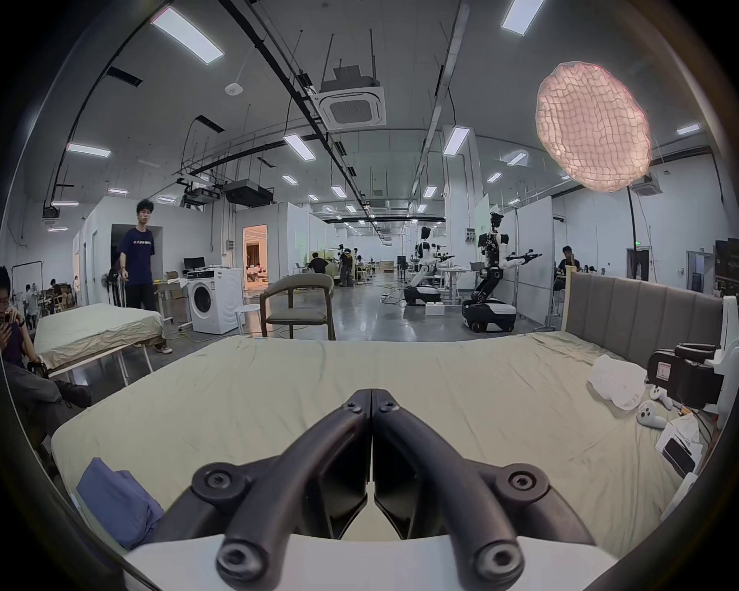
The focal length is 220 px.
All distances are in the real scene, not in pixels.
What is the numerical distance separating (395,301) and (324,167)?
5.779 metres

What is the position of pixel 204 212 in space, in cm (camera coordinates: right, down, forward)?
(-601.5, -303.3, 605.1)

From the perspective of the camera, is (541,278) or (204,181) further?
(204,181)

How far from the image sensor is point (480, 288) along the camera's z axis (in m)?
2.611

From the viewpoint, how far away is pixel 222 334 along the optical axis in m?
2.376

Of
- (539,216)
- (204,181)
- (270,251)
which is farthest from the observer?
(270,251)

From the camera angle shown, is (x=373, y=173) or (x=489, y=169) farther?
(x=373, y=173)

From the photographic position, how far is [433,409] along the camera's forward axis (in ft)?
1.669

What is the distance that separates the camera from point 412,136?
18.268 feet

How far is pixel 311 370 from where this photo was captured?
29.08 inches

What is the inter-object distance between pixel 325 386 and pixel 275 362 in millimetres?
284

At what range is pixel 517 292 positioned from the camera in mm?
3106

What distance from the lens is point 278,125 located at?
4.507 m

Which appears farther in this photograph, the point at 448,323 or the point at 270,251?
the point at 270,251

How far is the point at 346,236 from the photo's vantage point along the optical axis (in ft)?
26.436

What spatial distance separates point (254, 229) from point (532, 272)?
27.330 feet

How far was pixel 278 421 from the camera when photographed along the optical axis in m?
0.453

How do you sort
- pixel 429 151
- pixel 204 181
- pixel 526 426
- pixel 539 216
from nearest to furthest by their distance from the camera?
pixel 526 426
pixel 539 216
pixel 204 181
pixel 429 151

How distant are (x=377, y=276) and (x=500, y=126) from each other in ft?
21.400

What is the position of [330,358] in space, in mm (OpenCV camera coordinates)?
(-160, 252, 843)

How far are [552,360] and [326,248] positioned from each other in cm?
773.1

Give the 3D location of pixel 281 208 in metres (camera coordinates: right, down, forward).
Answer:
(-3.028, -3.022, 6.740)

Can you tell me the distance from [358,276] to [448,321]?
5037 millimetres
